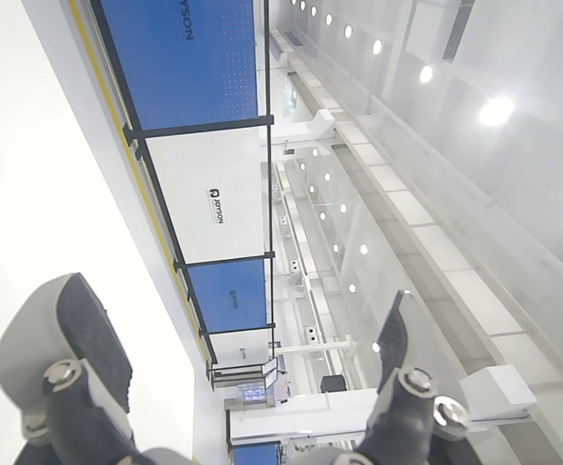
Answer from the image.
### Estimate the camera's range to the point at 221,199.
2.595 m

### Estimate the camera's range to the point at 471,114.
4.571 m

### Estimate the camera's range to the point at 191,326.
3.343 m

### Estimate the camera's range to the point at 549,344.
3.591 m

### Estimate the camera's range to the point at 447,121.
4.952 m

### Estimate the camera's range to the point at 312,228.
7.449 m

